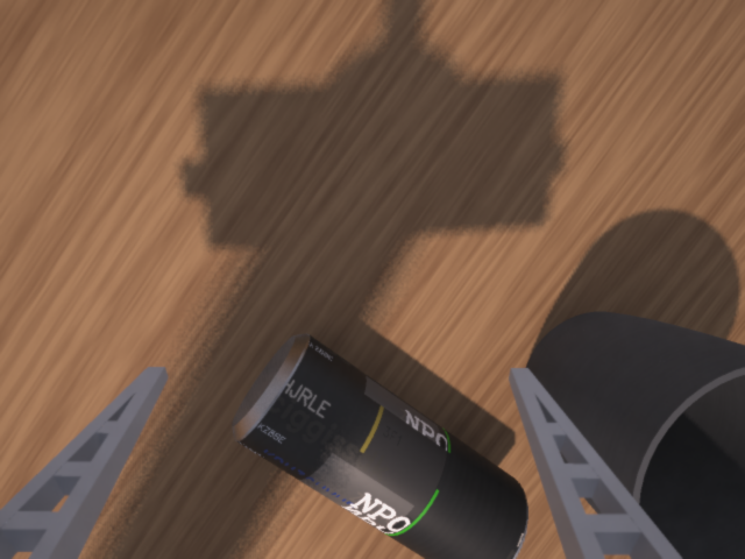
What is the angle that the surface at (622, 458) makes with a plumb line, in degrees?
0°
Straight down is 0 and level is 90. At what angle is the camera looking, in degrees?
11°
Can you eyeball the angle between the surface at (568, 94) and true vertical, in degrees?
90°
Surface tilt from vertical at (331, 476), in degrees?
70°
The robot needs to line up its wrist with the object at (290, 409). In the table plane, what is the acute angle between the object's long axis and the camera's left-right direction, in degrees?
38°
